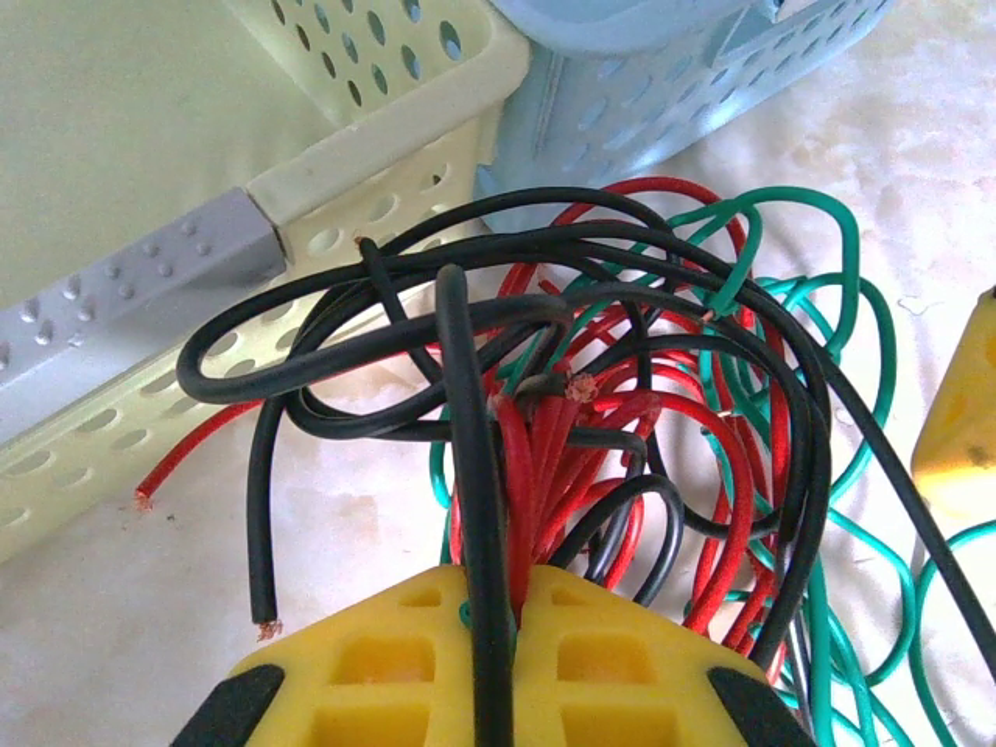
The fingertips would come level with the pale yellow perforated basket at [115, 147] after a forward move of 14.0 cm.
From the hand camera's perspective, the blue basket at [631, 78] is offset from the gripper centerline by 7.3 cm up.
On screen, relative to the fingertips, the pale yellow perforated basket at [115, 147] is higher.
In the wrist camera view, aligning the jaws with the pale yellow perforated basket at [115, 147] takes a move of 12.3 cm to the left and 5.3 cm up.
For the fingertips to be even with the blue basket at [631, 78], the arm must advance 9.2 cm.
